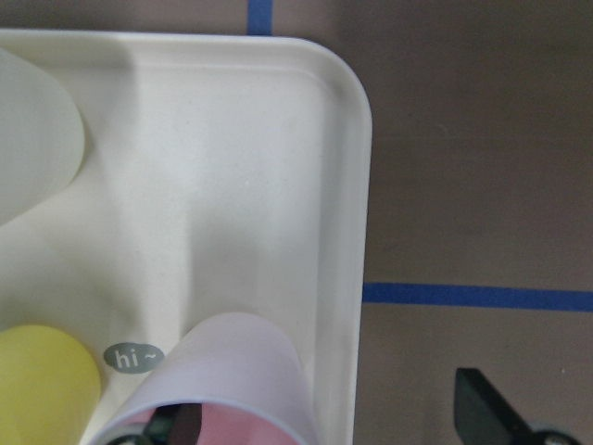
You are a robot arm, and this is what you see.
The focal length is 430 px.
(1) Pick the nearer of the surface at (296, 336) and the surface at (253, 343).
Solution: The surface at (253, 343)
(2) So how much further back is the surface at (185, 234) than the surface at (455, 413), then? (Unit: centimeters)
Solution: 4.2 cm
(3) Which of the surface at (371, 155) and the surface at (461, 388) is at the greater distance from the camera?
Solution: The surface at (371, 155)
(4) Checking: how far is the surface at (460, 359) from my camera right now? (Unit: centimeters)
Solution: 20.6 cm
